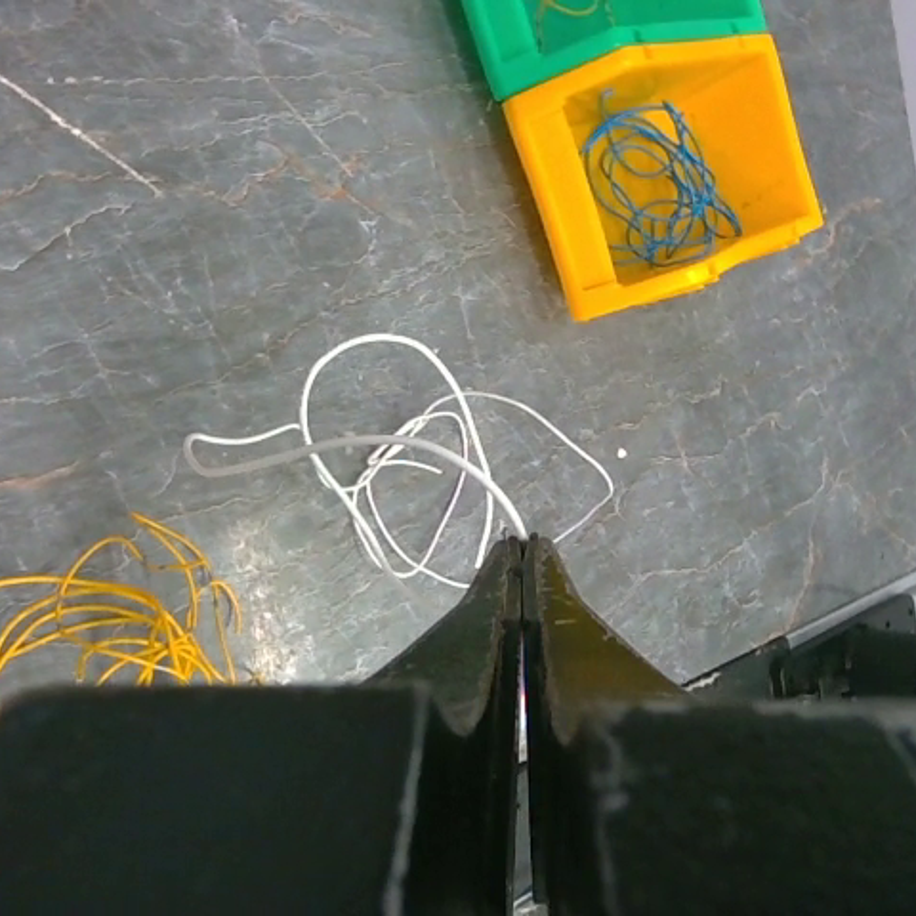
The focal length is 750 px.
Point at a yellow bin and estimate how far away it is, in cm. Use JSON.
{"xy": [726, 86], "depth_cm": 46.1}
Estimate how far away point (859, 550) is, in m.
0.610
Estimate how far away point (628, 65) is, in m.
0.368
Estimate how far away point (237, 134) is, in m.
0.326
